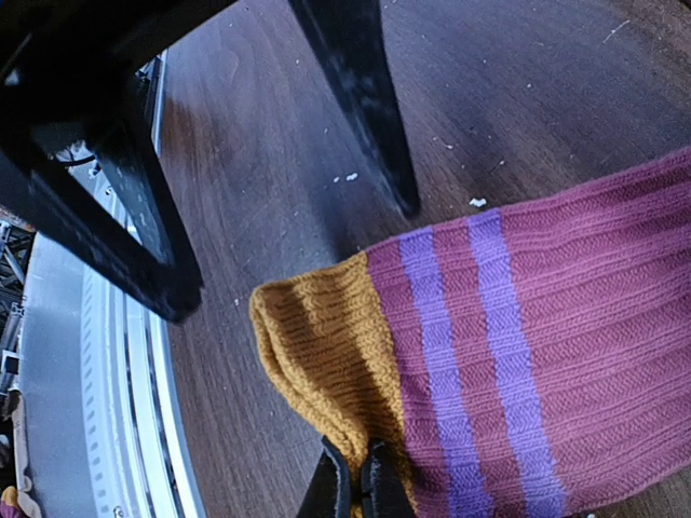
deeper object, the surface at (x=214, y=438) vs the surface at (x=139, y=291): the surface at (x=214, y=438)
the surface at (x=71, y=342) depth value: 25.9 cm
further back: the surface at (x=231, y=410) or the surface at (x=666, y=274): the surface at (x=231, y=410)
